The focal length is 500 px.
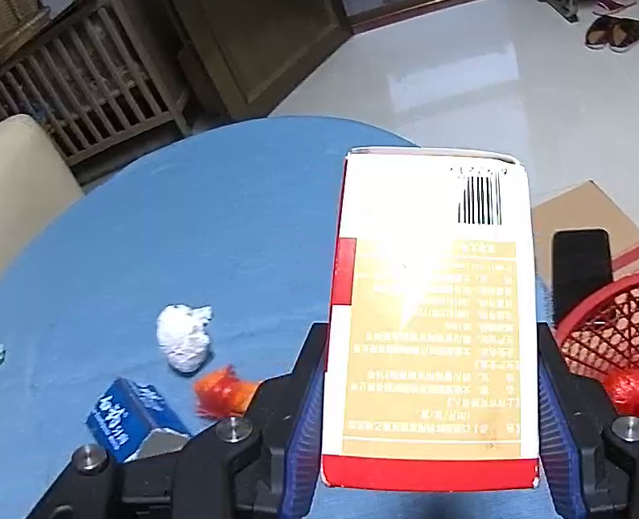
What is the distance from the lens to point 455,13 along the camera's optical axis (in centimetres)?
236.8

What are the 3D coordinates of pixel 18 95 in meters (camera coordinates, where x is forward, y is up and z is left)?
(2.198, 0.790, 1.652)

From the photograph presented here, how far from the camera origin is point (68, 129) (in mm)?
2352

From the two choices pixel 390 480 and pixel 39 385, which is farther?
pixel 39 385

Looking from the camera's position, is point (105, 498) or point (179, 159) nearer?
point (105, 498)

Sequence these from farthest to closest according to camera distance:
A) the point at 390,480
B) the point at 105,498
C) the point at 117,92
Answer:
the point at 117,92 > the point at 390,480 > the point at 105,498

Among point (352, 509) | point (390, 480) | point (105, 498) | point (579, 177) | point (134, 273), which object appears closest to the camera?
point (105, 498)

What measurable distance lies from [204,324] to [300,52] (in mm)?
2185

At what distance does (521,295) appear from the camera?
0.324ft

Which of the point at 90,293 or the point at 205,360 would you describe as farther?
the point at 90,293

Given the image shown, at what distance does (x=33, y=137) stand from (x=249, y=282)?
2.810 feet

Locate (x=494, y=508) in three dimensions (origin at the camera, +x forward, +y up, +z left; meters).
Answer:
(0.277, -0.164, -0.103)

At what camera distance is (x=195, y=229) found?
24.73 inches

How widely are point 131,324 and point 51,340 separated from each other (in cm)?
16.2

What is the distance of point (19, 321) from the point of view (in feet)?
2.23

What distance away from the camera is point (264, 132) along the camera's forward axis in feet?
2.42

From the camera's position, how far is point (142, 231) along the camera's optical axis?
2.252ft

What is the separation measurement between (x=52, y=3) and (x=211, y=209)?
9.229 ft

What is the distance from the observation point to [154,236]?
2.172 feet

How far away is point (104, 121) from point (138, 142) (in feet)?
0.72

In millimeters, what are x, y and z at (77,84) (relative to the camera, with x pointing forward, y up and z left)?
(2156, 809, 1241)

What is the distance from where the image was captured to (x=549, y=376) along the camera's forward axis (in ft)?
0.29

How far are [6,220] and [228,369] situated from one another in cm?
82.5
